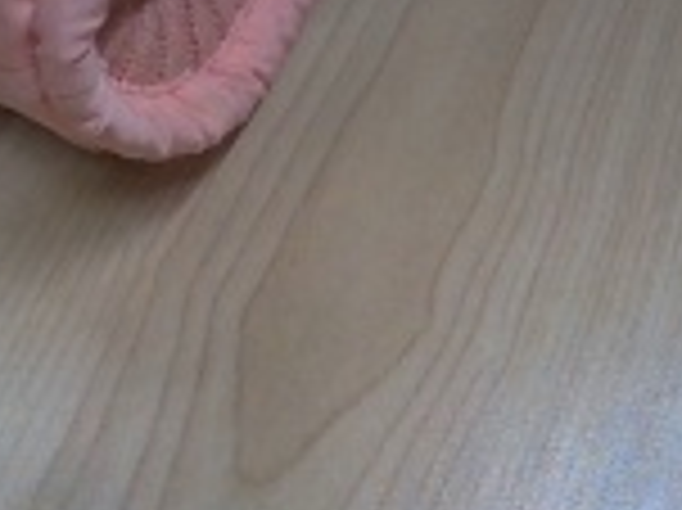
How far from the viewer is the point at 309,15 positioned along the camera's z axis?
16.3 cm

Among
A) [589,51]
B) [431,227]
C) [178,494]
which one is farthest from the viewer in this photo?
[589,51]

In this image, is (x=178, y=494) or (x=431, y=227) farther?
(x=431, y=227)

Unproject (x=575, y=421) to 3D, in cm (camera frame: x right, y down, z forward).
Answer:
(2.9, 2.1, 12.4)

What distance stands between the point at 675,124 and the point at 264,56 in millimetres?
63

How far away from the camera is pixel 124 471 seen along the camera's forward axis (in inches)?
4.39

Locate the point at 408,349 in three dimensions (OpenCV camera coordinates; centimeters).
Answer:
(0.8, 1.2, 12.7)

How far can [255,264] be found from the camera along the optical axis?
13.2 cm

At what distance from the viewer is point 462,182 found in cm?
14.6

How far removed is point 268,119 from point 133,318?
0.040 meters

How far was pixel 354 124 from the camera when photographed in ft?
0.492

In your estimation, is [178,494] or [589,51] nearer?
[178,494]

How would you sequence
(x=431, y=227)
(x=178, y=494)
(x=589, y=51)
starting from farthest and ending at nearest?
(x=589, y=51) → (x=431, y=227) → (x=178, y=494)

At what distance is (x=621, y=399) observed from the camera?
0.415ft

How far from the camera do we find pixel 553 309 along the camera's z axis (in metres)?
0.134

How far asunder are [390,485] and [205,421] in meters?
0.023

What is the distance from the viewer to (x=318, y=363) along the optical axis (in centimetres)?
12.4

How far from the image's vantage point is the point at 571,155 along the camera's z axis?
0.496 feet

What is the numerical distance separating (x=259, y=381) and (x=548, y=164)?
2.24 inches

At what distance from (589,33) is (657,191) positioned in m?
0.033

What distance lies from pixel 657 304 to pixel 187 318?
0.063m

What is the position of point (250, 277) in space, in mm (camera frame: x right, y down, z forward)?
(-12, 3, 131)
